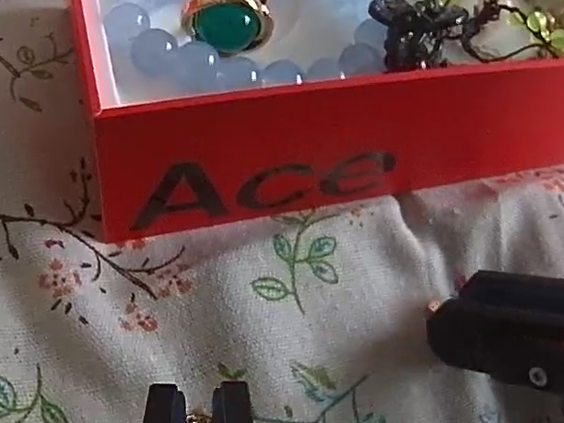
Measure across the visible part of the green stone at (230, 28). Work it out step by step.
True size ≈ 1.5 cm
Opposite edges: (203, 9), (251, 43)
Apparent size = √((251 - 203)² + (43 - 9)²) = 59 px
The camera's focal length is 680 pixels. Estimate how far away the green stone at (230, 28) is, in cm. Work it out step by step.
Distance from the camera = focal length × true size / apparent size = 680 × 1.5 / 59 = 17.3 cm
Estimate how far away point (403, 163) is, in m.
0.18
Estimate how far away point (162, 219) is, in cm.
17.6
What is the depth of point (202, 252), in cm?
17.9
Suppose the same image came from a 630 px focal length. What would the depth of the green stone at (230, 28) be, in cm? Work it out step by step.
Distance from the camera = focal length × true size / apparent size = 630 × 1.5 / 59 = 16.0 cm
